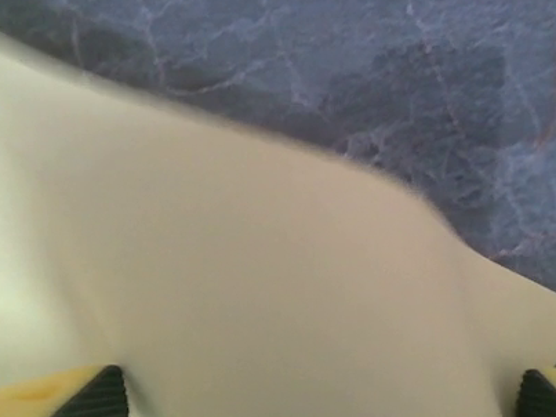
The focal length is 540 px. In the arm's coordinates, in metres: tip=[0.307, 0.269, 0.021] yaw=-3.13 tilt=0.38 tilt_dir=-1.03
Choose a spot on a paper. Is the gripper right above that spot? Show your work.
Paper: at (286, 316)
Spot straight below the gripper: (325, 380)
Offset right in the picture ≈ -0.007 m
Offset up in the picture ≈ 0.012 m
Picture right, in the arm's axes = (cos(yaw), sin(yaw)) = (cos(-3.13), sin(-3.13)) = (-1.000, -0.012)
Picture up, in the arm's axes = (-sin(yaw), cos(yaw)) = (0.012, -1.000)
Move = offset right × picture right + offset up × picture up = -0.007 × (-1.000, -0.012) + 0.012 × (0.012, -1.000) = (0.007, -0.012) m
Goal = tip + move = (0.307, 0.269) + (0.007, -0.012) = (0.314, 0.257) m
Length of the move = √(0.007² + (-0.012)²) = 0.014 m
Lined up (within 0.02 m)? 0.014 < 0.02, so yes
